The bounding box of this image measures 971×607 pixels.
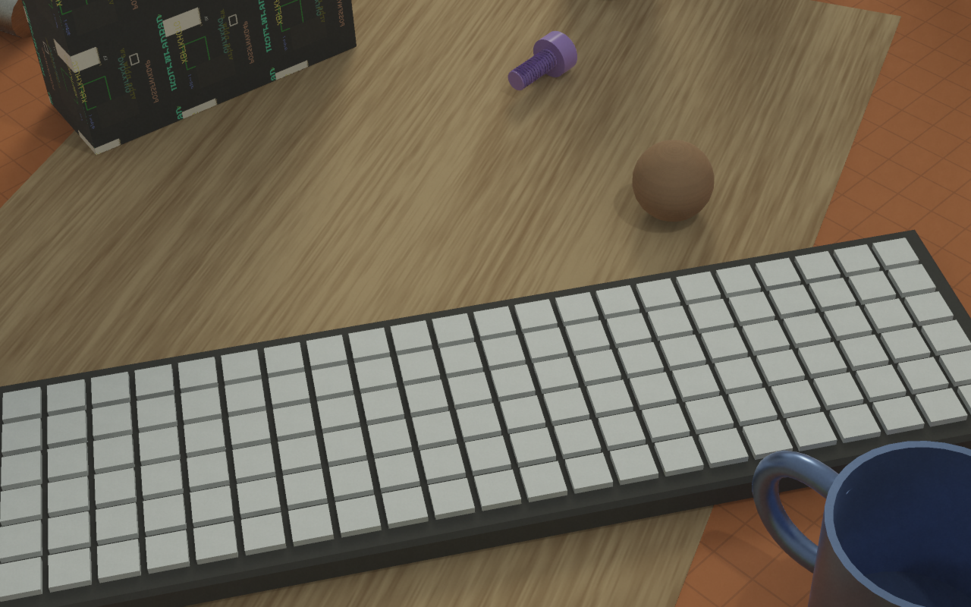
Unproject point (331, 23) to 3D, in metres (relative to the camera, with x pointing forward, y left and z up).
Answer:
(0.879, 0.086, 0.156)

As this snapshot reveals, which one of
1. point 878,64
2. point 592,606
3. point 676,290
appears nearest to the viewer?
point 592,606

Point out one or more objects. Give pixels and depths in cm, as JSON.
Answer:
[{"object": "mug", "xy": [879, 525], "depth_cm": 59.4}, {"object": "ball", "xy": [673, 180], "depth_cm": 75.0}]

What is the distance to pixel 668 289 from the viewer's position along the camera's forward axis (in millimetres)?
718

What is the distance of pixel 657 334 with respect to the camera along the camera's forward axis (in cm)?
69.7

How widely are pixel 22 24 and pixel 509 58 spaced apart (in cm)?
28.3

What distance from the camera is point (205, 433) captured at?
66.4cm

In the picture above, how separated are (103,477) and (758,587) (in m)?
0.27

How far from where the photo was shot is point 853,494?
1.874ft

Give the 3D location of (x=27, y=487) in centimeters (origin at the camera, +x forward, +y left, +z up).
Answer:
(64.7, 18.8, -7.5)

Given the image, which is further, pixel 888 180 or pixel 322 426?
pixel 888 180

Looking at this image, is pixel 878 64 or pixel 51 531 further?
pixel 878 64

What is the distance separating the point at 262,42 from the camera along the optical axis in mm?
858

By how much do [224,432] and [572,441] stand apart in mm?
148

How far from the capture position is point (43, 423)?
67.6cm

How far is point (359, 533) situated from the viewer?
625mm

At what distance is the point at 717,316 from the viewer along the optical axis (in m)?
0.70

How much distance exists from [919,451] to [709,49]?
37.4 centimetres
